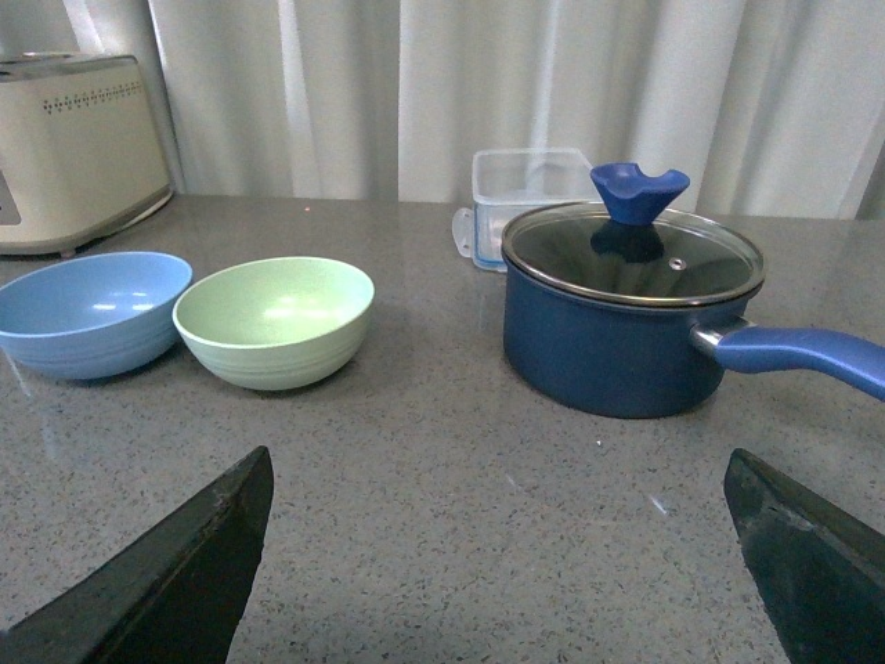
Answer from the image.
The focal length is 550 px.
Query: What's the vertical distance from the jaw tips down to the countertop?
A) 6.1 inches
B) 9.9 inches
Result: A
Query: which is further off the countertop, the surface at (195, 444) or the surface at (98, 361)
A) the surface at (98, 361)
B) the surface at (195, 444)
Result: A
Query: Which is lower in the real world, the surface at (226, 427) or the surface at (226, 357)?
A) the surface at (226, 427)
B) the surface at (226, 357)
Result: A
